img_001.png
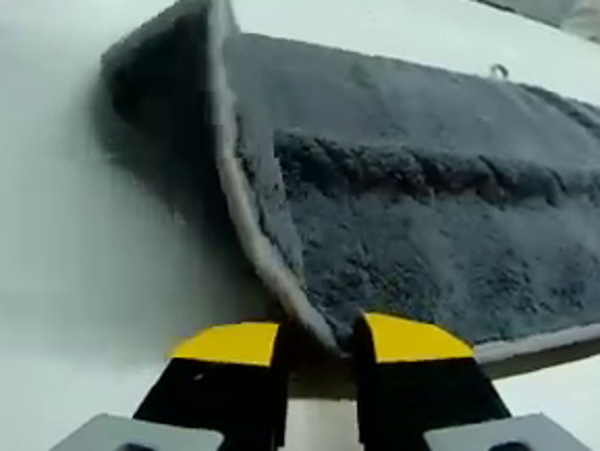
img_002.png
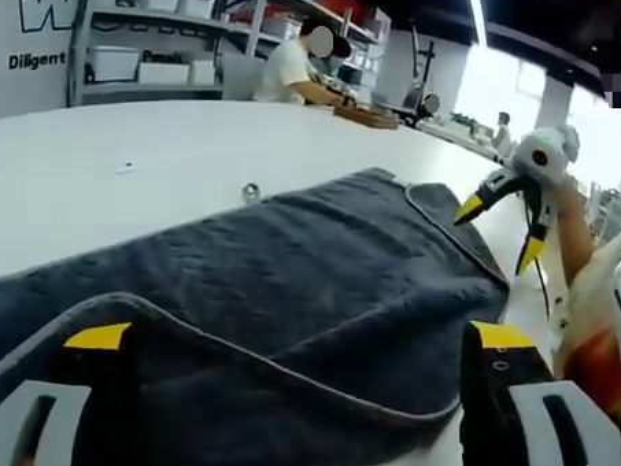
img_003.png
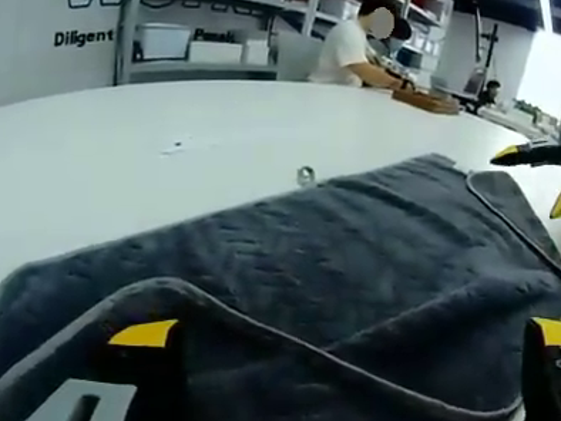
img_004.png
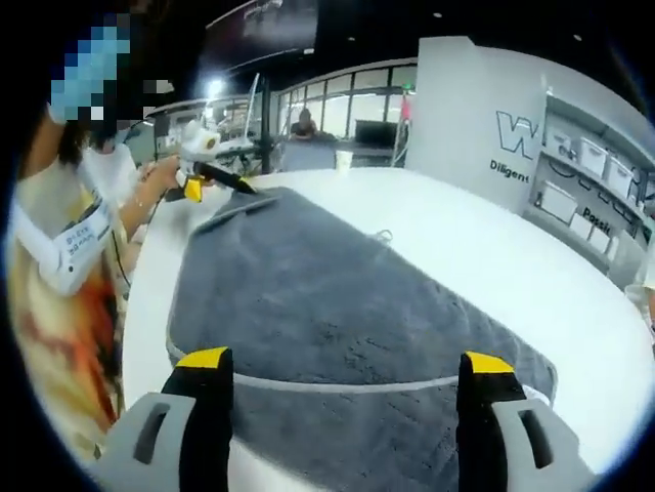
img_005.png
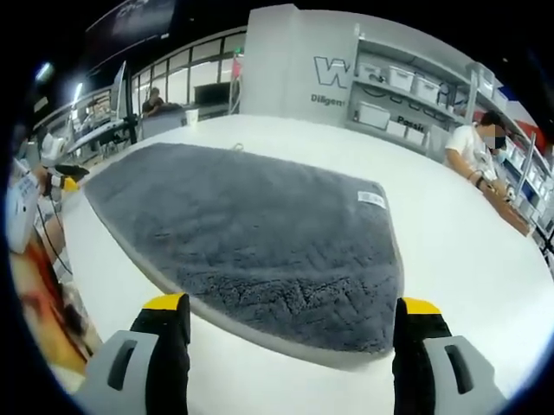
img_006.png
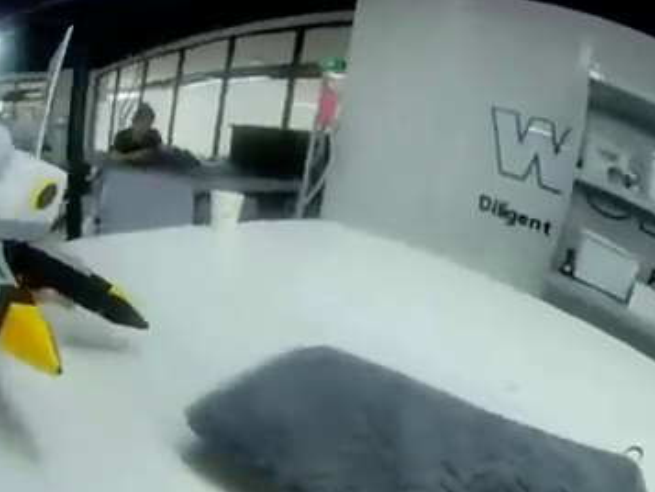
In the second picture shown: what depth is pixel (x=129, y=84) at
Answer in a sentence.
The camera sees pixel (x=129, y=84) at a depth of 1.630 meters.
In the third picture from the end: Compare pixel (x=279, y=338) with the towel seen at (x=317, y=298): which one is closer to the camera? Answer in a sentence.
Of pixel (x=279, y=338) and the towel seen at (x=317, y=298), the one in front from the camera's view is pixel (x=279, y=338).
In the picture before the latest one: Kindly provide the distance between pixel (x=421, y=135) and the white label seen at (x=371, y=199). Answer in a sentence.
The vector from pixel (x=421, y=135) to the white label seen at (x=371, y=199) has a length of 2.337 meters.
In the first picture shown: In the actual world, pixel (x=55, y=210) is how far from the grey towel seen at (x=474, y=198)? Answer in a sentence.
The straight-line distance between pixel (x=55, y=210) and the grey towel seen at (x=474, y=198) is 0.195 meters.
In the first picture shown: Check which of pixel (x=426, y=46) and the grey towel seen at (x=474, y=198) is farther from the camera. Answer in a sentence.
Of pixel (x=426, y=46) and the grey towel seen at (x=474, y=198), the one with the larger depth is pixel (x=426, y=46).
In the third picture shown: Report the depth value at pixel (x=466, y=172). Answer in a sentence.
In camera coordinates, pixel (x=466, y=172) has a depth of 0.479 meters.
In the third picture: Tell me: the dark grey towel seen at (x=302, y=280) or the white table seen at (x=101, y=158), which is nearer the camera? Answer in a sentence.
From the camera's viewpoint, the closer of the dark grey towel seen at (x=302, y=280) and the white table seen at (x=101, y=158) is the dark grey towel.
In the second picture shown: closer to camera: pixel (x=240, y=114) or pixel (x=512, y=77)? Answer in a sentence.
In the comparison between pixel (x=240, y=114) and pixel (x=512, y=77), the closer to the camera is pixel (x=240, y=114).
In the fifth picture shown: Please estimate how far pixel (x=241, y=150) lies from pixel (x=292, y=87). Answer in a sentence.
Pixel (x=292, y=87) lies at a distance from pixel (x=241, y=150) of about 2.535 meters.
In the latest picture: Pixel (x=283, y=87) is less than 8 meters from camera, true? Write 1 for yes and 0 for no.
1
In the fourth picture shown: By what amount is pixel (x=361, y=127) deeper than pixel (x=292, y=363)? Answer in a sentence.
Along the optical axis, pixel (x=361, y=127) is offset behind pixel (x=292, y=363) by 3.260 meters.
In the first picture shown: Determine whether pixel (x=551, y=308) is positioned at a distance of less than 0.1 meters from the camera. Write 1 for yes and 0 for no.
0
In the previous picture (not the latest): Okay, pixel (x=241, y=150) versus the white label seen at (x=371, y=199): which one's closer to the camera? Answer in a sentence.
From the camera's viewpoint, the closer of pixel (x=241, y=150) and the white label seen at (x=371, y=199) is the white label seen at (x=371, y=199).
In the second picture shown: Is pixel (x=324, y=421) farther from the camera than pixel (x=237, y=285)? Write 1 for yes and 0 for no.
0
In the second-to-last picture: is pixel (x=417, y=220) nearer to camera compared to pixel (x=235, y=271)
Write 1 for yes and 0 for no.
0
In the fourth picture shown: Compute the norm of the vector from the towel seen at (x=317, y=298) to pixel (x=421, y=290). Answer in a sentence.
distance from the towel seen at (x=317, y=298) to pixel (x=421, y=290) is roughly 0.129 meters
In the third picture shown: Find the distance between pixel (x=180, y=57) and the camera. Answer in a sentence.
Pixel (x=180, y=57) lies at roughly 2.048 meters from the camera.
